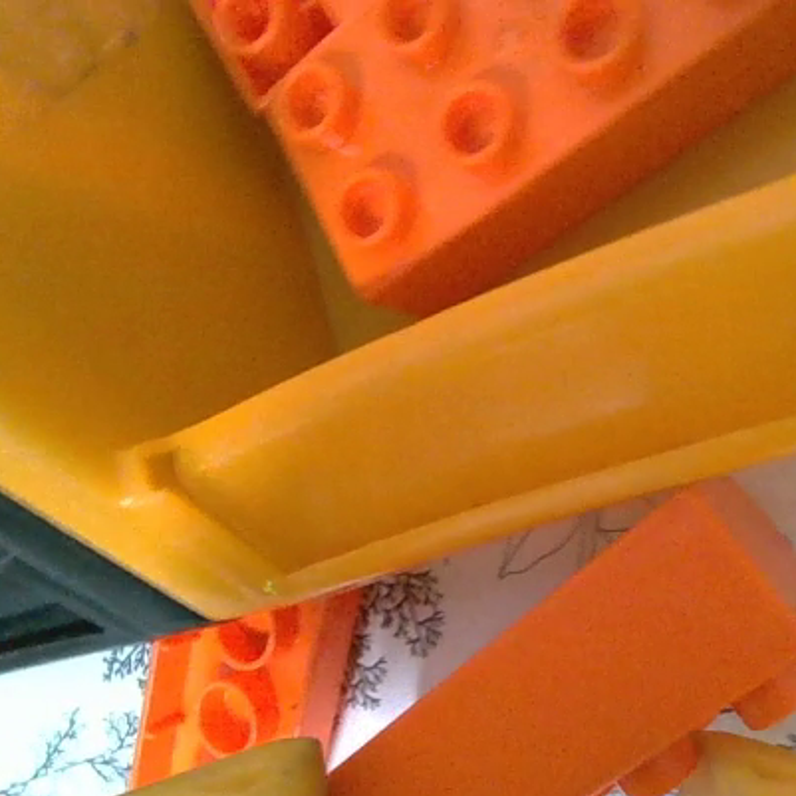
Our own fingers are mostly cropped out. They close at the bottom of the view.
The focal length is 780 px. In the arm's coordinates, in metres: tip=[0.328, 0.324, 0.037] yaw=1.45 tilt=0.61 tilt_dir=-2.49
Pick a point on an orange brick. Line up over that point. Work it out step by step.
Orange brick: pixel (590, 658)
Where the gripper would land: (506, 771)
Gap right in the picture ≈ 0.011 m
Gap up in the picture ≈ 0.015 m
Picture right, in the arm's axes = (cos(yaw), sin(yaw)) = (cos(1.45), sin(1.45)) = (0.121, 0.993)
Picture up, in the arm's axes = (-sin(yaw), cos(yaw)) = (-0.993, 0.121)
Move = gap right * picture right + gap up * picture up = 0.011 * (0.121, 0.993) + 0.015 * (-0.993, 0.121) = (-0.014, 0.013) m
Goal = tip + move = (0.328, 0.324) + (-0.014, 0.013) = (0.314, 0.337) m
Distance to move = sqrt((-0.014)^2 + 0.013^2) = 0.019 m
Lined up already (within 0.02 m)? 0.019 < 0.02, so yes
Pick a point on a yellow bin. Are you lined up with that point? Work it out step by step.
Yellow bin: pixel (650, 380)
Where the gripper would land: (506, 771)
Gap right in the picture ≈ 0.022 m
Gap up in the picture ≈ 0.044 m
Picture right, in the arm's axes = (cos(yaw), sin(yaw)) = (cos(1.45), sin(1.45)) = (0.121, 0.993)
Picture up, in the arm's axes = (-sin(yaw), cos(yaw)) = (-0.993, 0.121)
Move = gap right * picture right + gap up * picture up = 0.022 * (0.121, 0.993) + 0.044 * (-0.993, 0.121) = (-0.041, 0.027) m
Goal = tip + move = (0.328, 0.324) + (-0.041, 0.027) = (0.287, 0.351) m
Distance to move = sqrt((-0.041)^2 + 0.027^2) = 0.049 m
Lined up (within 0.02 m)? 0.049 >= 0.02, so no
